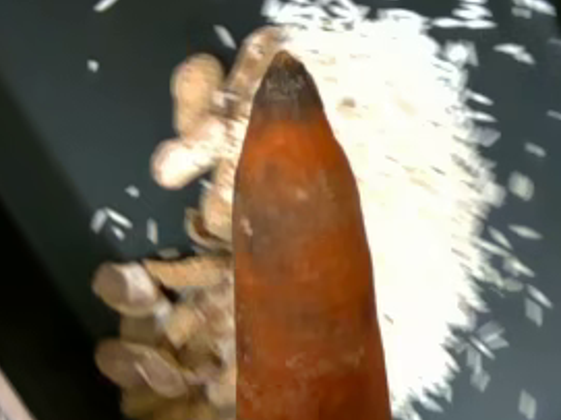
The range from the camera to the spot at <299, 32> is 0.202 m.
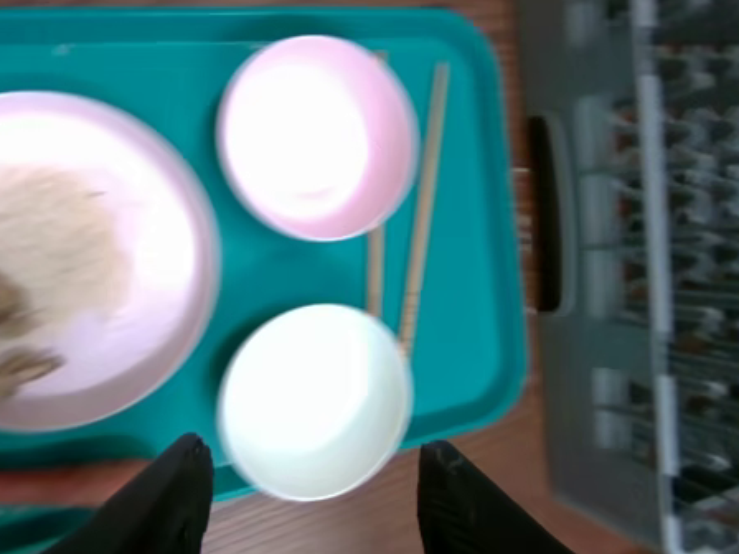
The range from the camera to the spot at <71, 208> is 0.294 m.
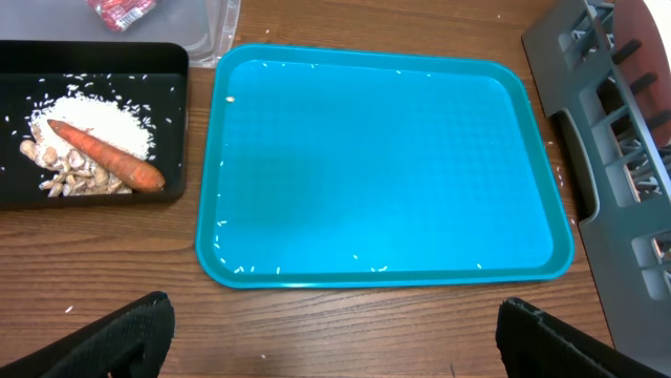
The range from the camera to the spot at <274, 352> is 0.315 m.
